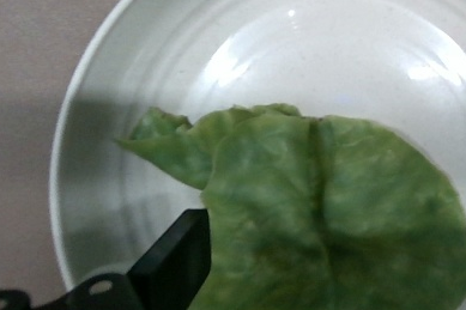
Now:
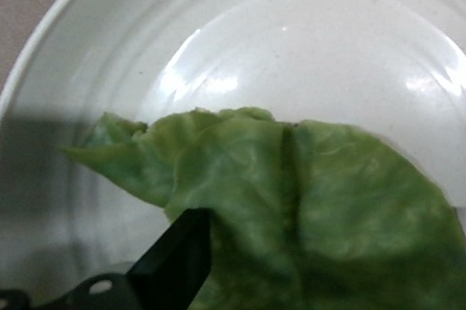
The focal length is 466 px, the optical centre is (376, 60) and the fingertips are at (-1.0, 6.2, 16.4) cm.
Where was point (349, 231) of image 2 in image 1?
[368, 212]
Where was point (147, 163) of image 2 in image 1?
[190, 152]
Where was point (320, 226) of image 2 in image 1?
[343, 208]
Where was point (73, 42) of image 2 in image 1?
[125, 46]
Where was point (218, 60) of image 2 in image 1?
[251, 61]
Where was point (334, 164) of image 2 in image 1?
[355, 154]
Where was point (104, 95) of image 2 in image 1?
[151, 91]
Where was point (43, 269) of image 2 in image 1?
[101, 233]
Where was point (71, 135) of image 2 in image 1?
[123, 125]
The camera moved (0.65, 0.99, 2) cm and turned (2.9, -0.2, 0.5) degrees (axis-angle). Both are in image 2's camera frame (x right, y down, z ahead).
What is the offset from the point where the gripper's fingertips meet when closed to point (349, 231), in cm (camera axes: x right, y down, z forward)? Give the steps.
In image 1: (368, 212)
Lens distortion: small
Without the rotation = (368, 212) rotated by (-2.9, 0.2, -0.5) degrees = (371, 239)
Disparity in x = 371 − 349 = 22 px
Pixels from centre = 371 − 376 = -5 px
Depth = (focal length × move right − pixels from centre × move ahead) ÷ disparity = (466 × 0.65 − (-5) × 2) ÷ 22 = (302.9 − (-10)) ÷ 22 = 312.9 ÷ 22 = 14.2 cm
Right of the camera = (x − centre x) × depth ÷ focal length = (349 − 376) × 14.2 ÷ 466 = -0.8 cm
Down from the camera = (y − centre y) × depth ÷ focal length = (231 − 60) × 14.2 ÷ 466 = 5.2 cm
From the fingertips = (right, down, depth) − fingertips = (-0.8, 5.2, 14.2) − (-1.0, 6.2, 16.4) = (0.2, -1.0, -2.2) cm
Is that point where the fingertips would close? maybe
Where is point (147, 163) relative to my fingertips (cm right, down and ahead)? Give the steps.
In image 1: (190, 152)
Lens distortion: small
Without the rotation = (190, 152) rotated by (-2.9, 0.2, -0.5) degrees = (191, 178)
Disparity in x = 191 − 147 = 44 px
Pixels from centre = 191 − 376 = -185 px
Depth = (focal length × move right − pixels from centre × move ahead) ÷ disparity = (466 × 0.65 − (-185) × 2) ÷ 44 = (302.9 − (-370)) ÷ 44 = 672.9 ÷ 44 = 15.3 cm
Right of the camera = (x − centre x) × depth ÷ focal length = (147 − 376) × 15.3 ÷ 466 = -7.5 cm
Down from the camera = (y − centre y) × depth ÷ focal length = (163 − 60) × 15.3 ÷ 466 = 3.4 cm
From the fingertips = (right, down, depth) − fingertips = (-7.5, 3.4, 15.3) − (-1.0, 6.2, 16.4) = (-6.5, -2.8, -1.1) cm
Is that point where the fingertips would close? no
